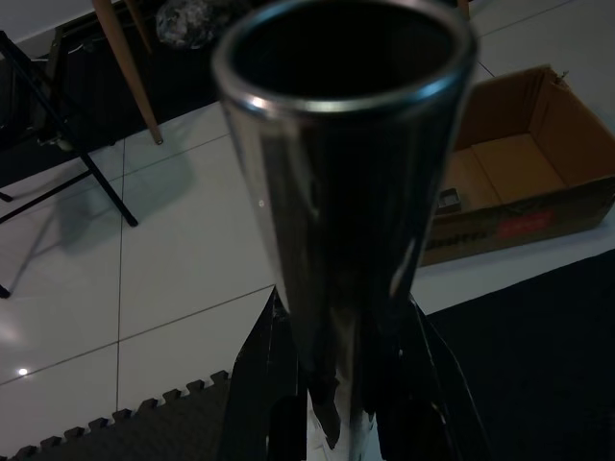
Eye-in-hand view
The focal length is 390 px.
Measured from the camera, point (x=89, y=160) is 40.5 inches away.
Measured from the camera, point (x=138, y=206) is 46.0 inches away.
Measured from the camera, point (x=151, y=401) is 33.0 inches away.
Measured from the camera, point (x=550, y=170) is 35.1 inches away.
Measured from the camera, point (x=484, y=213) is 28.0 inches away.
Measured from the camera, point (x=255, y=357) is 2.7 inches away.
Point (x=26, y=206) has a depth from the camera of 41.2 inches.
